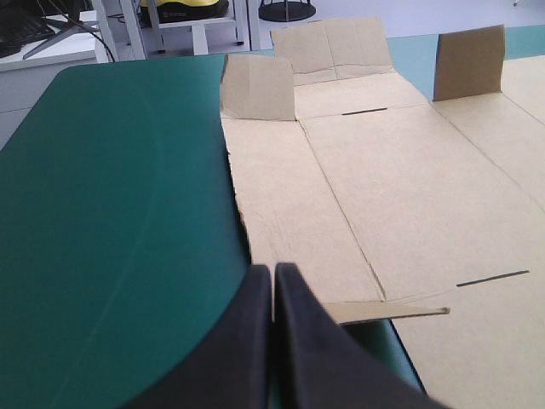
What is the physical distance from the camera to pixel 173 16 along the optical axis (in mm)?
2704

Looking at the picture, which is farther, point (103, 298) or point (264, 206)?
point (264, 206)

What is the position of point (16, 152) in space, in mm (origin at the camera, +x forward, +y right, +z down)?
(525, -311, -39)

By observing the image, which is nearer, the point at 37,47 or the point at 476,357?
the point at 476,357

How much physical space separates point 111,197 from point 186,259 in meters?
0.13

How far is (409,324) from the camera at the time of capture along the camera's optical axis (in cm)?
30.6

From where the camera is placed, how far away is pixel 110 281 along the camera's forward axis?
35.2 centimetres

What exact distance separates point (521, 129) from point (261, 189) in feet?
1.04

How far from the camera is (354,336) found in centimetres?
30.0

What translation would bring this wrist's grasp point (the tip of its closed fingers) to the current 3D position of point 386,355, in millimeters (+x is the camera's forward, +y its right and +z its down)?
(168, 78, 85)

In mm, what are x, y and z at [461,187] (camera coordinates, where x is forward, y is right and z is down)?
(421, 191, 4)

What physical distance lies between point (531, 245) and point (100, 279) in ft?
1.19

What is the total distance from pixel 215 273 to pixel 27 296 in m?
0.15

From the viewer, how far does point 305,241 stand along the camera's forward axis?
37.5 centimetres

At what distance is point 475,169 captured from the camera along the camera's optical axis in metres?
0.44

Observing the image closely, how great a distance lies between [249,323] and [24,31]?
5.352 feet

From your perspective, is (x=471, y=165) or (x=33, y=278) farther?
(x=471, y=165)

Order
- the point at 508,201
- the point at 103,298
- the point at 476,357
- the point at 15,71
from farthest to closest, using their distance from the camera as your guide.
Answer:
the point at 15,71 > the point at 508,201 > the point at 103,298 > the point at 476,357

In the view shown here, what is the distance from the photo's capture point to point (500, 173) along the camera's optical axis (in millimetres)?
436

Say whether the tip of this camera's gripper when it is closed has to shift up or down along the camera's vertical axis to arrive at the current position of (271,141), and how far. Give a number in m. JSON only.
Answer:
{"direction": "up", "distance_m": 0.082}

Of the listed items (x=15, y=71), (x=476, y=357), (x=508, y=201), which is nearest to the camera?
(x=476, y=357)

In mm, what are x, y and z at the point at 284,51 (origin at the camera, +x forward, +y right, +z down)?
(614, 23, -192)

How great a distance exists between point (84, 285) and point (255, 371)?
0.32m

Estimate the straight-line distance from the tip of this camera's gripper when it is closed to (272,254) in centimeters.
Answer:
24.6

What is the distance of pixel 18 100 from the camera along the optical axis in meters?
1.35

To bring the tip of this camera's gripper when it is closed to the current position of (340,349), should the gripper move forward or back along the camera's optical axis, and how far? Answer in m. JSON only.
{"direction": "back", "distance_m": 0.045}

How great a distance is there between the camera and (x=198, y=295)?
13.22 inches
